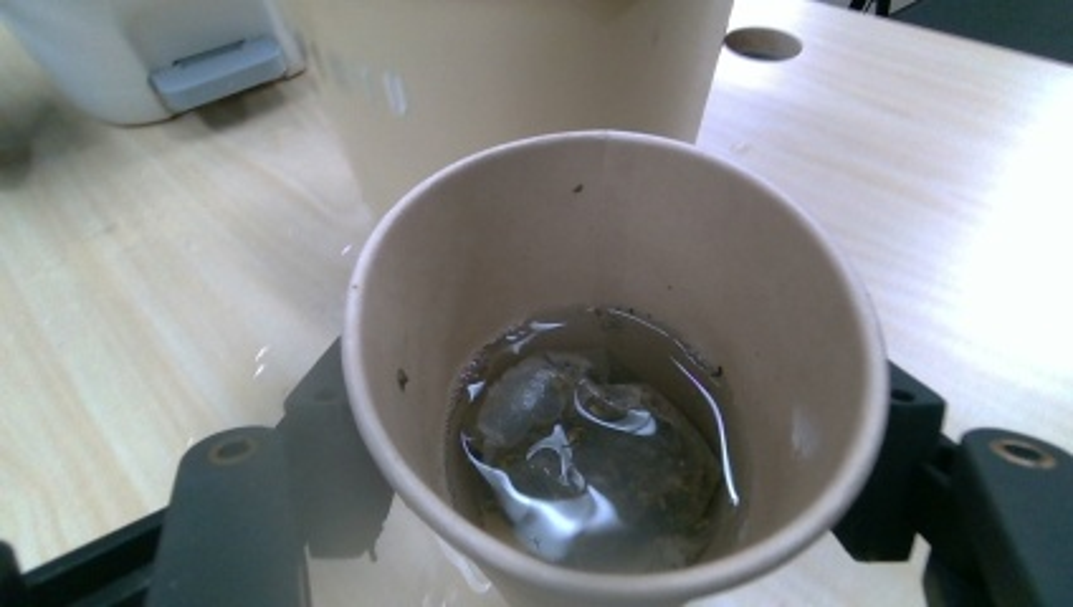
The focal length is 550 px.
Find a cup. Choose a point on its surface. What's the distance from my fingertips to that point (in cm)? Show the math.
Where the fingertips would meet: at (579, 334), depth ≈ 11.2 cm
Cup: at (598, 218), depth ≈ 11.2 cm
Ahead = object depth − fingertip depth = 11.2 − 11.2 = 0.0 cm
Right of the fingertips ≈ 0.4 cm
Down from the fingertips ≈ -2.3 cm
Distance = √(ahead² + right² + down²) = √(0.0² + 0.4² + (-2.3)²) = 2.3 cm
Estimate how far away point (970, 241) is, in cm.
23.6
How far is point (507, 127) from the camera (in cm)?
14.5
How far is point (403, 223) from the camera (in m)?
0.084
